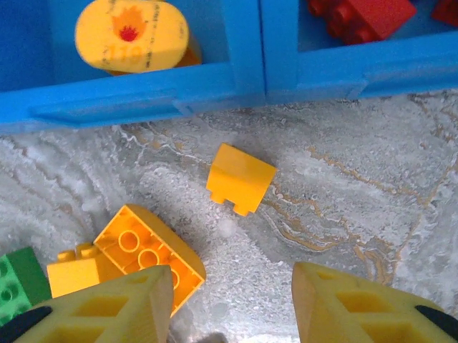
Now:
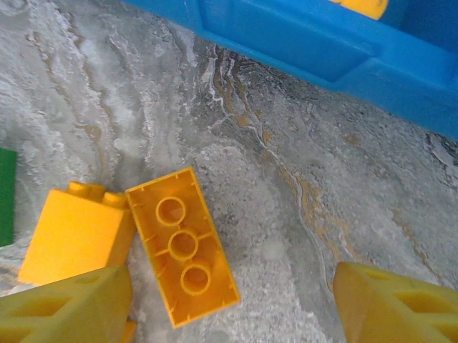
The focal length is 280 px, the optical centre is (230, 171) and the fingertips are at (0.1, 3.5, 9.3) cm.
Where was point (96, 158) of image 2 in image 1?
[77, 225]
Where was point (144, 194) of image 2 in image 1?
[106, 238]
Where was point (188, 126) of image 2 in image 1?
[122, 169]
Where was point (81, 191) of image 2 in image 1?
[66, 257]
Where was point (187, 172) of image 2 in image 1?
[124, 209]
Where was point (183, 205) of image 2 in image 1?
[134, 233]
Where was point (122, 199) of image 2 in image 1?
[94, 248]
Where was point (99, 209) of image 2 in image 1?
[80, 264]
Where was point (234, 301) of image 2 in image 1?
[200, 282]
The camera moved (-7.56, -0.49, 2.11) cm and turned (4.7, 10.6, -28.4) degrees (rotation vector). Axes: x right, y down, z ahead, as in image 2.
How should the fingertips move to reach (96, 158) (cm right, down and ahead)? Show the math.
Match in image 1: (77, 225)
Lens distortion: small
With the camera's turn undone = (77, 225) rotated by (-4.7, -10.6, 28.4) degrees = (-14, 152)
Parallax in x = -14 - 96 = -110 px
Pixels from centre = -14 - 230 = -244 px
Depth = (focal length * move right - pixels from centre * move ahead) / parallax = (280 * (-7.56) - (-244) * 2.11) / (-110) = (-2116.8 - (-514.84)) / (-110) = -1601.96 / (-110) = 14.6 cm
Right of the camera = (x - centre x) * depth / focal length = (96 - 230) * 14.6 / 280 = -7.0 cm
Down from the camera = (y - centre y) * depth / focal length = (158 - 171) * 14.6 / 280 = -0.7 cm
From the fingertips = (right, down, depth) - fingertips = (-7.0, -0.7, 14.6) - (0.1, 3.5, 9.3) = (-7.1, -4.2, 5.3) cm
If I closed now, would that point be between the fingertips? no
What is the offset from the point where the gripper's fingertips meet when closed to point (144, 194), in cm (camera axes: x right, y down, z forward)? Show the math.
Match in image 1: (106, 238)
Lens distortion: small
With the camera's turn undone = (106, 238) rotated by (-4.7, -10.6, 28.4) degrees = (11, 181)
Parallax in x = 11 - 144 = -133 px
Pixels from centre = 11 - 230 = -219 px
Depth = (focal length * move right - pixels from centre * move ahead) / parallax = (280 * (-7.56) - (-219) * 2.11) / (-133) = (-2116.8 - (-462.09)) / (-133) = -1654.71 / (-133) = 12.4 cm
Right of the camera = (x - centre x) * depth / focal length = (144 - 230) * 12.4 / 280 = -3.8 cm
Down from the camera = (y - centre y) * depth / focal length = (194 - 171) * 12.4 / 280 = 1.0 cm
From the fingertips = (right, down, depth) - fingertips = (-3.8, 1.0, 12.4) - (0.1, 3.5, 9.3) = (-3.9, -2.5, 3.1) cm
If I closed now, would that point be between the fingertips? no
